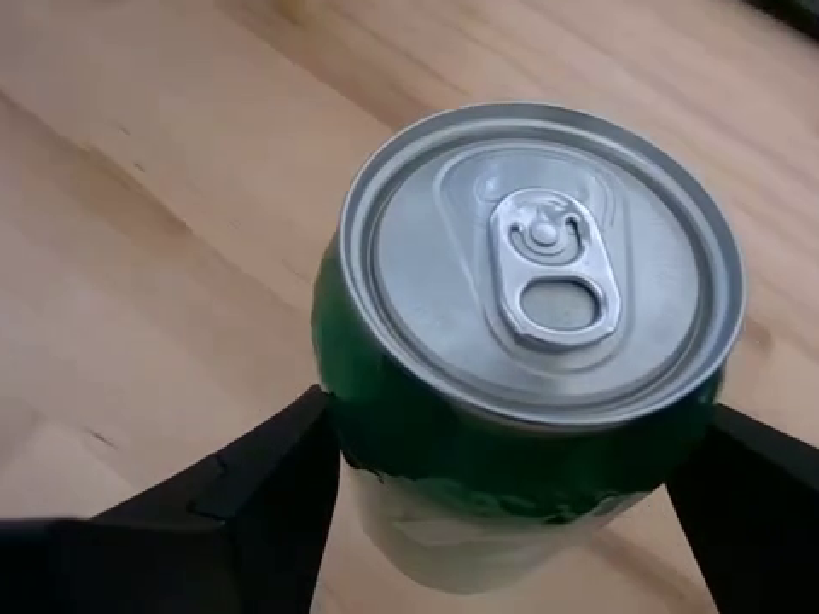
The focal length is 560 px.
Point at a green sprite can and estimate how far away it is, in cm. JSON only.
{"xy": [529, 309], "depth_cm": 7.4}
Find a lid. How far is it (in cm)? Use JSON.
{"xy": [545, 266], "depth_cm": 7.6}
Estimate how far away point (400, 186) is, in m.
0.083
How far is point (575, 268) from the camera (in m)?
0.076
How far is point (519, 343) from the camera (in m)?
0.072
